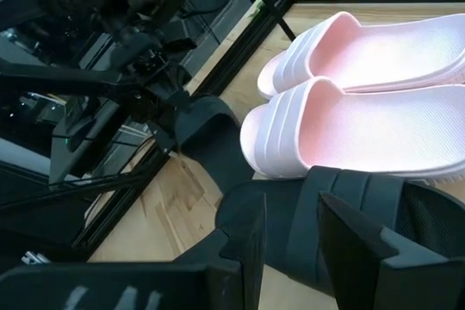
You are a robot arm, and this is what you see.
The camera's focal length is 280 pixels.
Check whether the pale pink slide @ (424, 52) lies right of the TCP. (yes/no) Yes
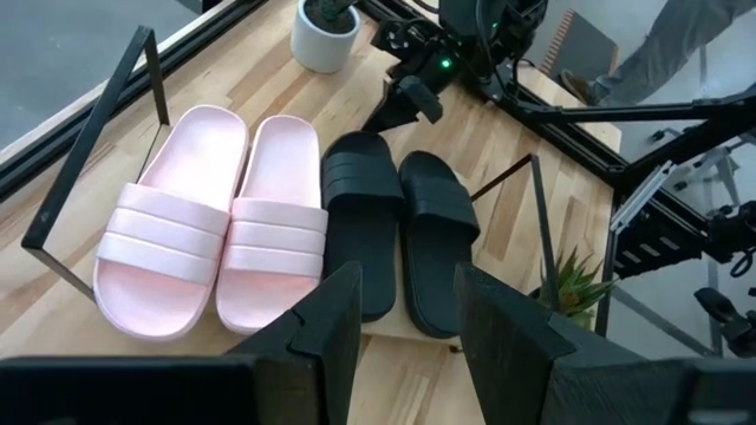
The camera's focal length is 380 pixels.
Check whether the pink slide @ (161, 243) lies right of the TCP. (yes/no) No
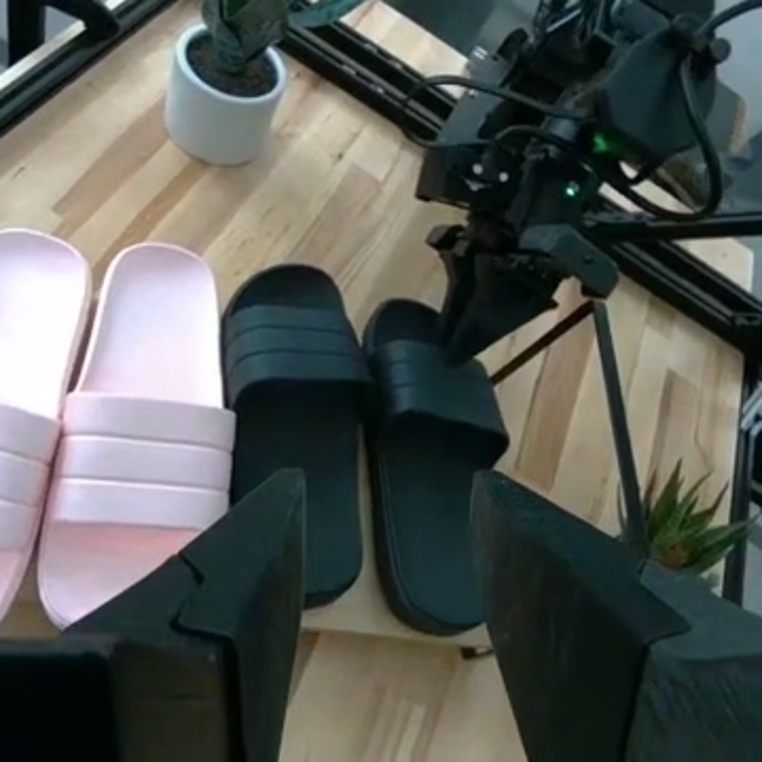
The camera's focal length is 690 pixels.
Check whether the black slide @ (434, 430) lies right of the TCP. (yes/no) Yes
